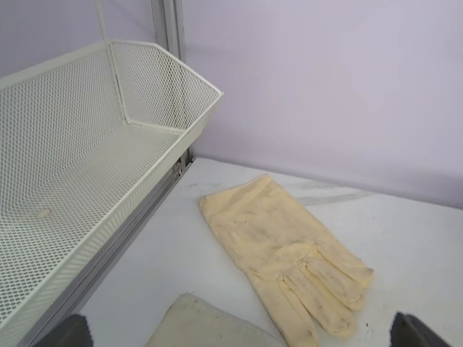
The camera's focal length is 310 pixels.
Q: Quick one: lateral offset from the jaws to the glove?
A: 76 millimetres to the right
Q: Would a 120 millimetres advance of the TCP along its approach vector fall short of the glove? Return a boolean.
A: true
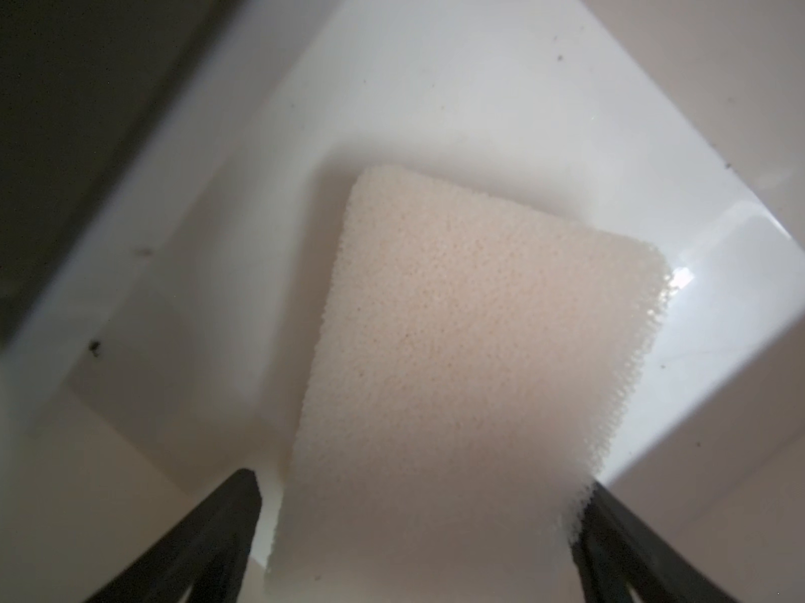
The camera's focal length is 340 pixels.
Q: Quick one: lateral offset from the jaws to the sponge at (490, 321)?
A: 16 millimetres to the right
